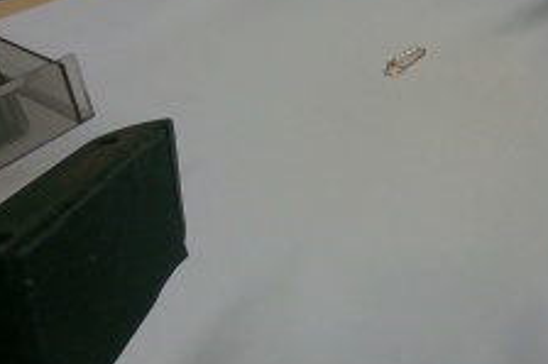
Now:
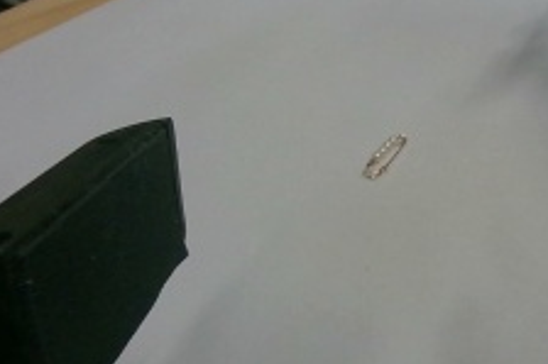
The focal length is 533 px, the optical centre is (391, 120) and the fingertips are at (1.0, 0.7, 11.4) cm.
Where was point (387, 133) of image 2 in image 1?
[407, 45]
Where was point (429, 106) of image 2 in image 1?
[451, 31]
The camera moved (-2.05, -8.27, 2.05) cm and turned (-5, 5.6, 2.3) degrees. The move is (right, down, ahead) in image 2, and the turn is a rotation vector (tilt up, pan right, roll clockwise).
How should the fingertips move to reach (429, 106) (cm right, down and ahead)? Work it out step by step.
Same point in image 1: (451, 31)
Lens distortion: small
Without the rotation = (451, 31) rotated by (5, -5.6, -2.3) degrees = (395, -18)
Parallax in y = -18 − 106 = -124 px
Pixels from centre = -18 − 120 = -138 px
Depth = (focal length × move down − pixels from centre × move ahead) ÷ parallax = (533 × (-8.27) − (-138) × 2.05) ÷ (-124) = (-4407.91 − (-282.9)) ÷ (-124) = -4125.01 ÷ (-124) = 33.3 cm
Right of the camera = (x − centre x) × depth ÷ focal length = (429 − 391) × 33.3 ÷ 533 = 2.4 cm
Down from the camera = (y − centre y) × depth ÷ focal length = (106 − 120) × 33.3 ÷ 533 = -0.9 cm
From the fingertips = (right, down, depth) − fingertips = (2.4, -0.9, 33.3) − (1.0, 0.7, 11.4) = (1.4, -1.6, 21.9) cm
If I closed now, would that point be between the fingertips? no
